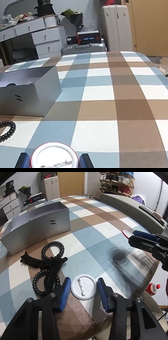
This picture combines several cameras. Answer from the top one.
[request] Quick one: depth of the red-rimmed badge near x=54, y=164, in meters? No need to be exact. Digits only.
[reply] 0.11
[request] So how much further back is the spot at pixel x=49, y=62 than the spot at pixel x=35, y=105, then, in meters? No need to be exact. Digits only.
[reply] 0.37
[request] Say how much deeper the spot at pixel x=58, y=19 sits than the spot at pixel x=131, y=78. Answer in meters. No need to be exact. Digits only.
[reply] 1.43
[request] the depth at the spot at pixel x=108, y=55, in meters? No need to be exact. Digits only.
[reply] 0.58
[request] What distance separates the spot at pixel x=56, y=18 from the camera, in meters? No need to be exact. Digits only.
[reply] 1.73
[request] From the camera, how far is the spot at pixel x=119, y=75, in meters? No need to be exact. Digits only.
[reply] 0.39
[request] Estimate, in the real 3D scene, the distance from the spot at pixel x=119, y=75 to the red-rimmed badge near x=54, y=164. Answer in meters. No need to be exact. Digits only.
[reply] 0.32
